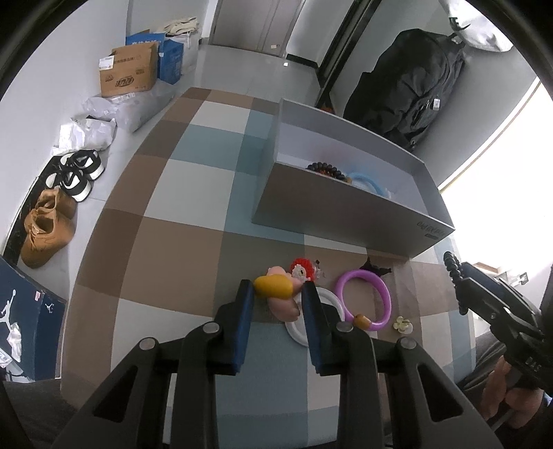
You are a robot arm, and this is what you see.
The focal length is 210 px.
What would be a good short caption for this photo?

Gripper over a table of small trinkets

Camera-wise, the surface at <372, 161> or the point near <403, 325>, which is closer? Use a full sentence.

In this photo, of the surface at <372, 161> and the point near <403, 325>, the one closer to the camera is the point near <403, 325>.

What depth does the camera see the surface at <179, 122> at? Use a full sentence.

Measured from the camera, the surface at <179, 122> is 194 millimetres away.

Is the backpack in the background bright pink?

No, the backpack is black.

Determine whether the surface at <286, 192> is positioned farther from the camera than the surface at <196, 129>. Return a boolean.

False

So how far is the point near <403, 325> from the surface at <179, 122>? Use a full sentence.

The estimated distance from the surface at <179, 122> to the point near <403, 325> is 300 millimetres.

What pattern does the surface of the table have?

Checks in brown, white and blue-grey

